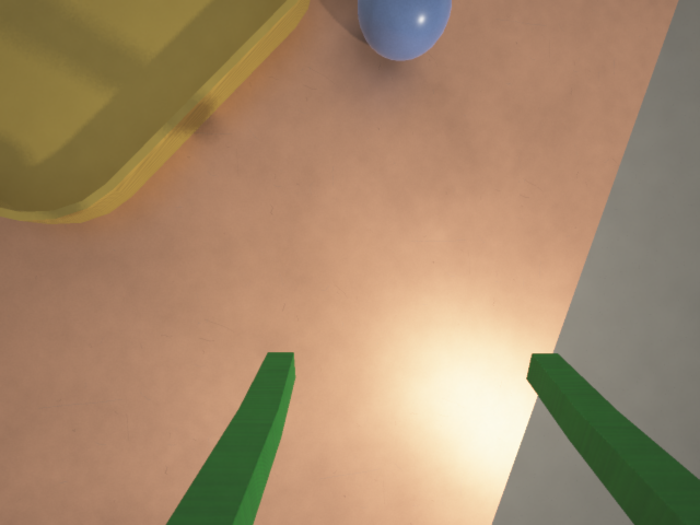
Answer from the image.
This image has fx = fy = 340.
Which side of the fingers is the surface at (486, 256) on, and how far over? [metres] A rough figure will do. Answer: Right 0.07m
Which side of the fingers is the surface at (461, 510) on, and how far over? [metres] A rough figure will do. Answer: Right 0.06m
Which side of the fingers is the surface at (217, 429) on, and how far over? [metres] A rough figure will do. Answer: Left 0.10m
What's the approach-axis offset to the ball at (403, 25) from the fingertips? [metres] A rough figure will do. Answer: 0.11m
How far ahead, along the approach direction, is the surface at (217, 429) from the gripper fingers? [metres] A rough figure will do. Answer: 0.05m
